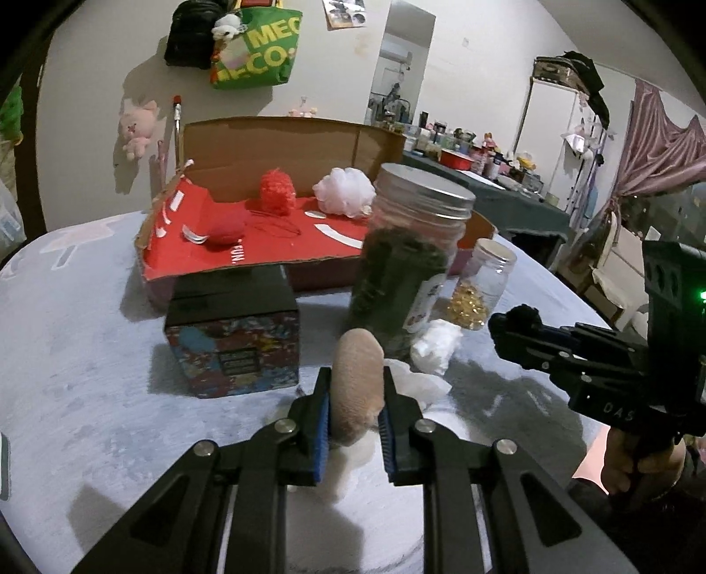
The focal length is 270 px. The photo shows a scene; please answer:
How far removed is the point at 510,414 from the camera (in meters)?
0.168

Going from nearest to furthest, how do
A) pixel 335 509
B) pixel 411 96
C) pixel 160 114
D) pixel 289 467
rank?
1. pixel 289 467
2. pixel 335 509
3. pixel 160 114
4. pixel 411 96

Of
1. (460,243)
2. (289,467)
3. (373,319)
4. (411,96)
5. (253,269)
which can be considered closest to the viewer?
(289,467)

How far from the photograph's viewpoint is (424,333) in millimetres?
204

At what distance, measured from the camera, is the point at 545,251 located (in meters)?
1.508

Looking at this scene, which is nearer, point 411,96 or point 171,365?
point 171,365

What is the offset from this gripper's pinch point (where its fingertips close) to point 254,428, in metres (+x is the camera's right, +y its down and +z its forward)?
(-0.057, 0.035, 0.006)

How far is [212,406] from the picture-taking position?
0.140 metres

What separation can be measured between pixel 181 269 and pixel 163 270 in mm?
18

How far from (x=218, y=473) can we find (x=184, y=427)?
93 mm

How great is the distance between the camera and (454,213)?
0.124 metres

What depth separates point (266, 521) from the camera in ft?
0.136

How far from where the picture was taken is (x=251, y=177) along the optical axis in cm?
37.0

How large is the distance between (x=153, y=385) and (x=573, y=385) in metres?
0.253

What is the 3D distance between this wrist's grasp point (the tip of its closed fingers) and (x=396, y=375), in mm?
44

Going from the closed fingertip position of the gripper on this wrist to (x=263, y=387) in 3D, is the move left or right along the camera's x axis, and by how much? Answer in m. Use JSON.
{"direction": "left", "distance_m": 0.055}

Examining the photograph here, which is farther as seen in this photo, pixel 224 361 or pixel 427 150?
pixel 427 150

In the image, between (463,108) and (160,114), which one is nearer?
(160,114)

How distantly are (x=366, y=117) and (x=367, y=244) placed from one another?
1359mm

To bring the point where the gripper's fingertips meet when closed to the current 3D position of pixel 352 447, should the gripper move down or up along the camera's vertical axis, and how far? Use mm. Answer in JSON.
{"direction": "down", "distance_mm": 44}

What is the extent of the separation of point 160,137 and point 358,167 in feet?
3.395

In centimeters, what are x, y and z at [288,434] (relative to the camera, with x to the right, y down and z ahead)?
(-1.9, 3.8, 7.2)

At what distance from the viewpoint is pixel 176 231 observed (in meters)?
0.235

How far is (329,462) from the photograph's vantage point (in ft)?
0.425

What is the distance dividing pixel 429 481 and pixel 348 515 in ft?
0.273

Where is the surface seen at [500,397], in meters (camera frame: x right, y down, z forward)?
(0.114, 0.071, 0.180)

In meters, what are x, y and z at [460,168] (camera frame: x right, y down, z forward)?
(0.502, -0.650, 1.090)
